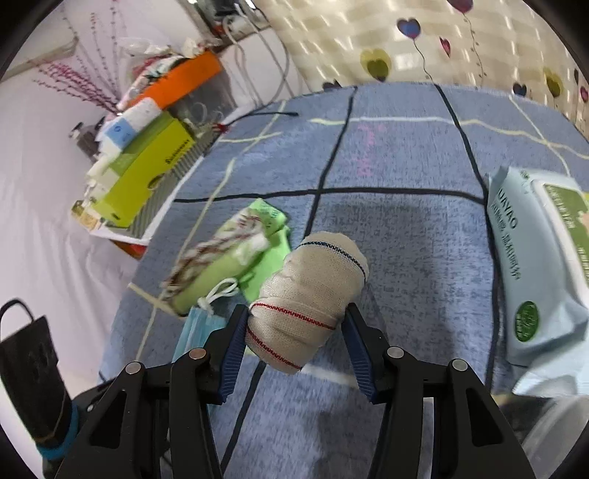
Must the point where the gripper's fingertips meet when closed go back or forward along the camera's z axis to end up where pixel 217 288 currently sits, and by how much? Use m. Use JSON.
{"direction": "forward", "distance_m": 0.051}

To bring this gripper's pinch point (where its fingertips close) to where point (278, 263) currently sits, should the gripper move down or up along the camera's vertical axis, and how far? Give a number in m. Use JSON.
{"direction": "up", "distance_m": 0.026}

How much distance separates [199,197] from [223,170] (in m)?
0.059

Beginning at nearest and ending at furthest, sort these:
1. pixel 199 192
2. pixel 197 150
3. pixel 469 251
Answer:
pixel 469 251 → pixel 199 192 → pixel 197 150

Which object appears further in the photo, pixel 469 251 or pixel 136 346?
pixel 136 346

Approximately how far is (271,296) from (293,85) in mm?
589

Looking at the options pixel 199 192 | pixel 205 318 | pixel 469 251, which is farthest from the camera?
pixel 199 192

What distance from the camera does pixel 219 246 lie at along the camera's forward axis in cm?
17.1

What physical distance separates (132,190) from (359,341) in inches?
19.22

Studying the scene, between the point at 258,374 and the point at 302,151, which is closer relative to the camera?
the point at 258,374

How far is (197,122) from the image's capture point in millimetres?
494

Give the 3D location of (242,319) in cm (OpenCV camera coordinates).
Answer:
(-2.5, 3.3, 10.4)

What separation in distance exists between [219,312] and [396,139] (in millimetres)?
271

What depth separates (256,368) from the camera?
154 mm

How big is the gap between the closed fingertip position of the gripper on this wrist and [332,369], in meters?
0.049

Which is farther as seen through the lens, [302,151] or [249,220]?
[302,151]

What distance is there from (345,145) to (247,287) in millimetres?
201

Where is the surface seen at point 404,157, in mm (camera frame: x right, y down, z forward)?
(118, -99, 206)

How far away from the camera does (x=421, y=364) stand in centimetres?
6.4

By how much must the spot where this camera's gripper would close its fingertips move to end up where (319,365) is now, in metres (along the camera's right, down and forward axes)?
(0.016, 0.041, 0.010)

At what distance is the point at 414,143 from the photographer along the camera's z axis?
0.213 metres

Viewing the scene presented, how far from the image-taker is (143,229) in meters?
0.359

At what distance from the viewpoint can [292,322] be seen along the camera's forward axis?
0.100 meters

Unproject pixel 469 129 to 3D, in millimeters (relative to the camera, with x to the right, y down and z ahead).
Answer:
(225, -155, 194)

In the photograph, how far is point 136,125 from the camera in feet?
1.095

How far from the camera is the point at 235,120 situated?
1.516 ft

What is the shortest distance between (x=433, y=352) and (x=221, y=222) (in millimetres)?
248
